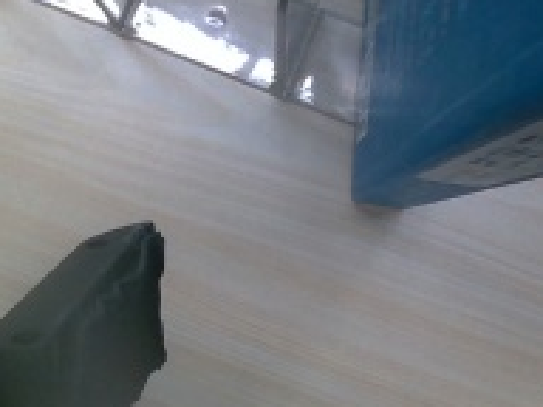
Operator: Along the viewing direction, how far away is point column 69, row 162? Answer in mm. A rough figure will do. Write numbers in words.
Robot: Two hundred eighty-nine millimetres.
Operator: Distance between point column 289, row 303 and point column 1, row 15 please
Answer in mm. A rough figure will do. Write numbers in words.
Robot: One hundred eighty-six millimetres.
Operator: need distance point column 354, row 357 to point column 29, row 159
Answer in mm. A rough figure will do. Write numbers in words.
Robot: One hundred seventy-four millimetres.
Operator: How far from the camera would you say point column 425, row 281 is? Answer in mm. A rough figure will do. Write numbers in words.
Robot: Two hundred eighty-one millimetres.
Operator: Give me the range from the camera to point column 354, row 357. Answer in mm. A rough figure will do. Write numbers in words.
Robot: Two hundred eighty-one millimetres.
Operator: Distance of point column 29, row 159 from the lens? Answer in mm. A rough figure will do. Write numbers in words.
Robot: Two hundred ninety millimetres.
Operator: How far away does point column 1, row 15 sit from the point where this was shot? Answer in mm. A rough figure will do. Write numbers in words.
Robot: Two hundred ninety-three millimetres.
